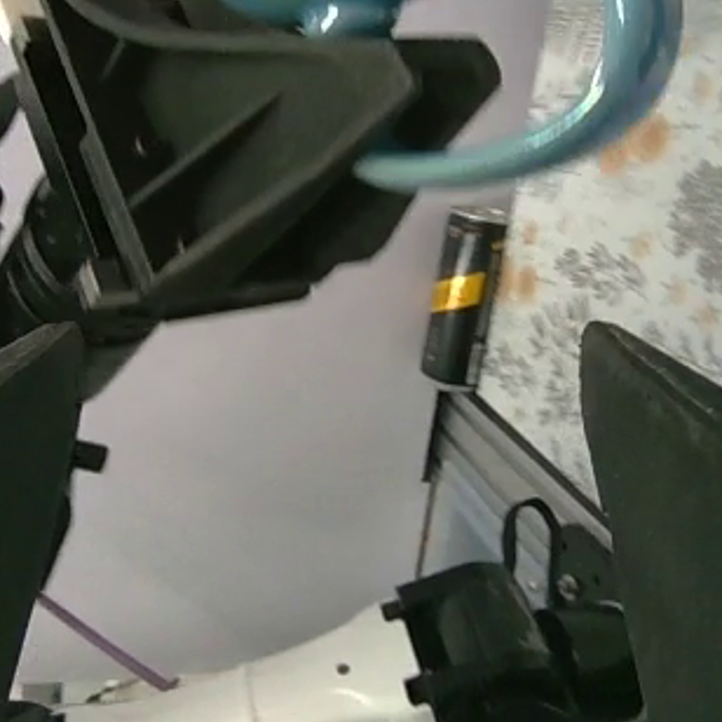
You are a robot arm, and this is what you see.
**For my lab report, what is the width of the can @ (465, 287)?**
4.8 cm

